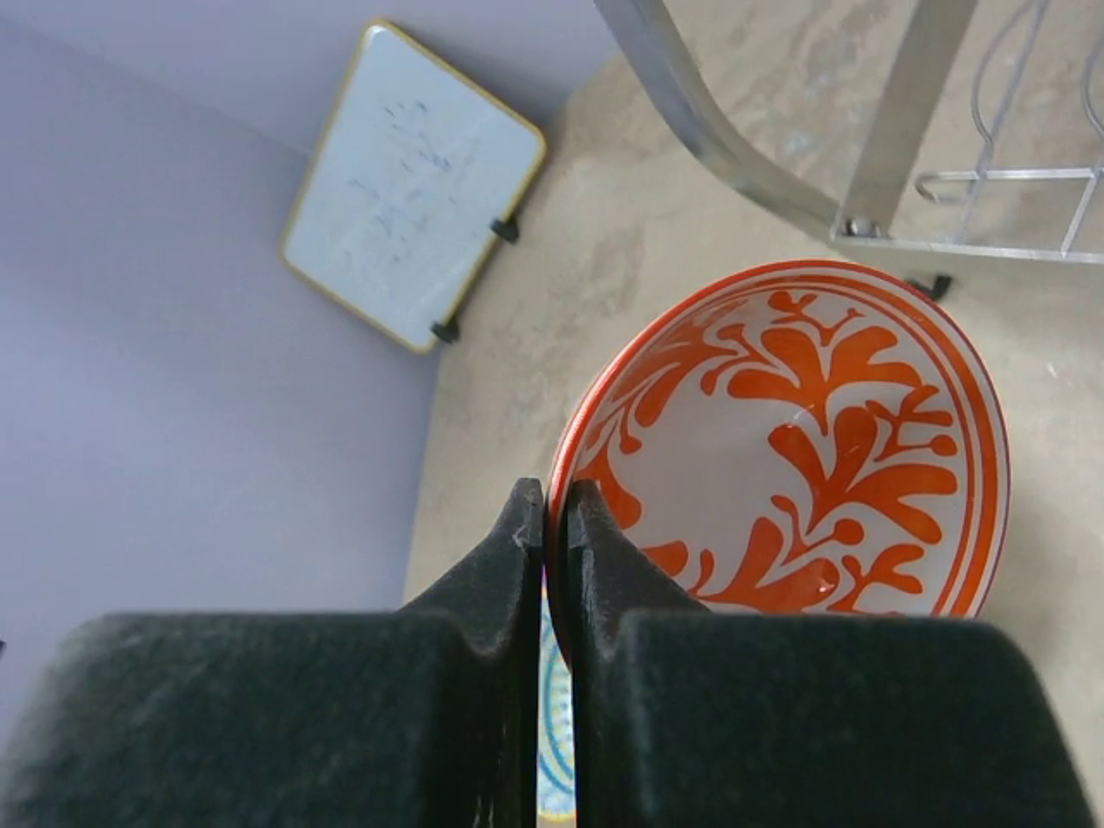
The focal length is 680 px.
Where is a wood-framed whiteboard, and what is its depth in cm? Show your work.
Position in the image: (423, 159)
Opposite edges: (320, 138), (495, 242)
Apparent size = √((495 − 320)² + (242 − 138)²) = 204 px
Physical size ≈ 21.6 cm
Depth = focal length × physical size / apparent size = 680 × 21.6 / 204 = 72.0 cm
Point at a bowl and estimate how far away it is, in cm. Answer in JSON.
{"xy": [796, 444], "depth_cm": 18.0}
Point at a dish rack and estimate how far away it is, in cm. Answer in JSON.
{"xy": [853, 225], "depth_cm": 26.3}
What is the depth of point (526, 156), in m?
0.687
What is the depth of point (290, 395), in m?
0.774
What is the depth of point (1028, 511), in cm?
24.9
